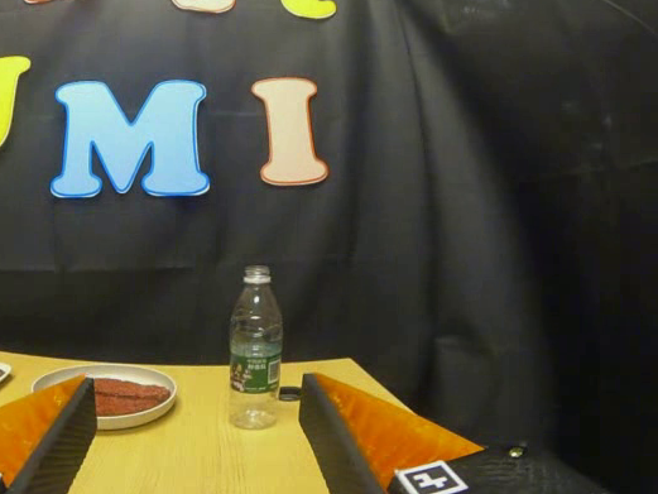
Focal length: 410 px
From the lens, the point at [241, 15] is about 0.883 m away.
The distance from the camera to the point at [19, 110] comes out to 0.706 m.
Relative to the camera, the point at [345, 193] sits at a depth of 0.962 m.
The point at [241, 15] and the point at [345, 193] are 0.581 m apart.
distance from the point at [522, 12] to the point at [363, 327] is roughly 0.895 m
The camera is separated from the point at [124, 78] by 0.788 m.
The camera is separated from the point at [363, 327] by 0.980 m.
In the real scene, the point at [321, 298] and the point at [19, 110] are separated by 0.876 m, point to point.
